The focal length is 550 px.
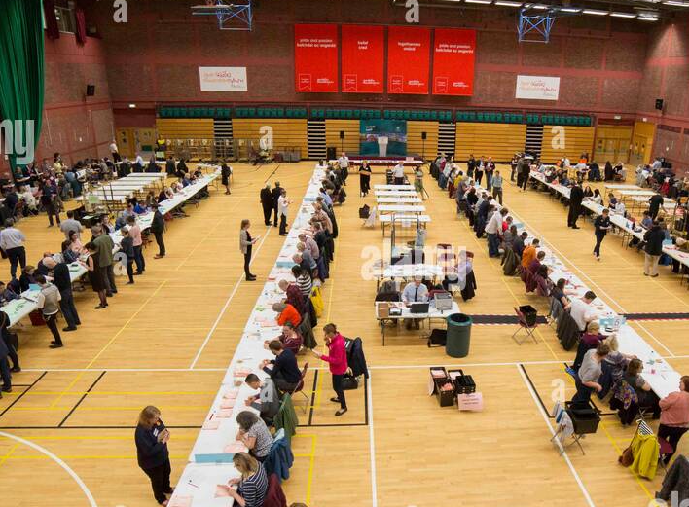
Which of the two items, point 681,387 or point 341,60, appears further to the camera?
point 341,60

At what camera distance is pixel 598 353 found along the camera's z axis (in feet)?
27.4

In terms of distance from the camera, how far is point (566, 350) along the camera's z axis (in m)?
11.2

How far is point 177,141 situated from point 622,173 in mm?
26804

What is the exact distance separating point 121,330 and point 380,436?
7.20 meters

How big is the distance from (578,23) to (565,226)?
1868cm

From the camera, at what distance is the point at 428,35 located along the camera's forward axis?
3442 centimetres

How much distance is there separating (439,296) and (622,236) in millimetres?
11379

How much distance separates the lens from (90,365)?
37.5 ft

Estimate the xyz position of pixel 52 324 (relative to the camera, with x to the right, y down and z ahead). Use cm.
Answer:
(-595, 155, 1223)

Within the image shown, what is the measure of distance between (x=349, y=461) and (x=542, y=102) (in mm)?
32448

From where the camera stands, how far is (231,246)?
18944 millimetres

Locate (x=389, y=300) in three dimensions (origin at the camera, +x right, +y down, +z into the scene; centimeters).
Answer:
(107, 108, 1229)

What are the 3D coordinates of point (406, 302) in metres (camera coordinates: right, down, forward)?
(1.38, 1.09, 11.80)

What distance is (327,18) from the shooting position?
34.7m

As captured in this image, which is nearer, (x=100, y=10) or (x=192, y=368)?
(x=192, y=368)

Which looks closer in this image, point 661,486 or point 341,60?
point 661,486

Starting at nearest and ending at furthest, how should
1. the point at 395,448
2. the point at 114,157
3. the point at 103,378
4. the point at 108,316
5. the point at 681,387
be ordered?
the point at 681,387
the point at 395,448
the point at 103,378
the point at 108,316
the point at 114,157

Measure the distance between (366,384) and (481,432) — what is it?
96.0 inches

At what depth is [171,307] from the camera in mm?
14170

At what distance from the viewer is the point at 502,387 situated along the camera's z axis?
981cm

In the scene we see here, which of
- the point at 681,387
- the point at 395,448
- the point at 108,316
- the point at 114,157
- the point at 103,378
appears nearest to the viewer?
the point at 681,387

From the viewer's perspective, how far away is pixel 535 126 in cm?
3549
